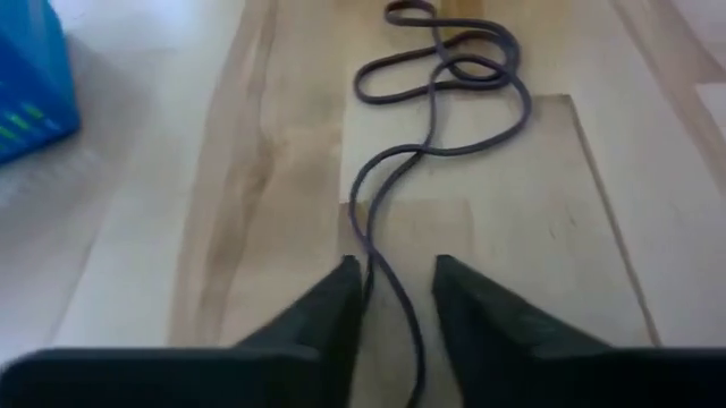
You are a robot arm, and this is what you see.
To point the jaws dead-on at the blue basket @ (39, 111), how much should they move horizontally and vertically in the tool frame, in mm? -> 134 mm left and 42 mm up
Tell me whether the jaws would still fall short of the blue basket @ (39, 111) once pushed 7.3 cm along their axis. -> no
